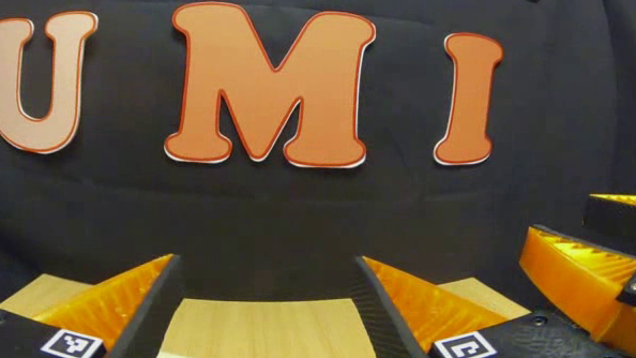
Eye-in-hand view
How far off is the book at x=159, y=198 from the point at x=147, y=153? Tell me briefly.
I don't see the book anywhere in the frame.

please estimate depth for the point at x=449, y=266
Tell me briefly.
Looks like 79.4 cm.

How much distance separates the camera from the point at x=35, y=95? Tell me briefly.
That's 46.2 cm.

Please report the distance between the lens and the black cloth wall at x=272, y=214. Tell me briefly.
Looks like 64.1 cm.

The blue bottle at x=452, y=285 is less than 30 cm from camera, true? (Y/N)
I can't spot any blue bottle.

